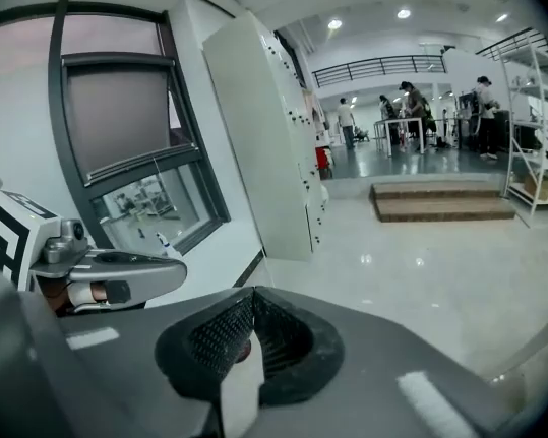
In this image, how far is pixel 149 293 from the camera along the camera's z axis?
0.321ft

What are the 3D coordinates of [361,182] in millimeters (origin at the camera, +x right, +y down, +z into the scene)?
(1155, -469, 1870)

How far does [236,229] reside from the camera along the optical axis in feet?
4.268

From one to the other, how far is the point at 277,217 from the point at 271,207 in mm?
86

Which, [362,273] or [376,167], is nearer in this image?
[362,273]

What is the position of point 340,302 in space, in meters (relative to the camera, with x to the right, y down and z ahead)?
(0.402, 0.497, 0.835)

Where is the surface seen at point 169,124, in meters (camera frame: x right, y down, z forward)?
(-0.793, -0.732, 0.902)

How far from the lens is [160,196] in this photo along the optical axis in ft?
3.213

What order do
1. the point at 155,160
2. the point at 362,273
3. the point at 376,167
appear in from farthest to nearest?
the point at 376,167 → the point at 362,273 → the point at 155,160

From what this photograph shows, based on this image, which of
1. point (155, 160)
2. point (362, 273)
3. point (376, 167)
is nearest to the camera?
point (155, 160)

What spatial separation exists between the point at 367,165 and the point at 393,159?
2.032 feet

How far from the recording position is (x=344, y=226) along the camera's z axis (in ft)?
4.975

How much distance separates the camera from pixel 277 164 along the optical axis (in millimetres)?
924

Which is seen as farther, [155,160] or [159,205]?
[159,205]

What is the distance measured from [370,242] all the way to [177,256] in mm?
1441

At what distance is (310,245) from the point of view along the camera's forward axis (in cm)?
114.7

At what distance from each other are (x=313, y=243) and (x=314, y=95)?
2.220 metres

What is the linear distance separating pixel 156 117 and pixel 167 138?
18.5cm

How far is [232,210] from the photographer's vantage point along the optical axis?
129.4 centimetres

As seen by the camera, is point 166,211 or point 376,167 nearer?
point 166,211

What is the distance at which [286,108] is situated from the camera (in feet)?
2.579

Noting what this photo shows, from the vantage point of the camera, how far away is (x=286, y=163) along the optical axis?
0.903m

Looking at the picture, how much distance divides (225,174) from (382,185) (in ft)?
5.914
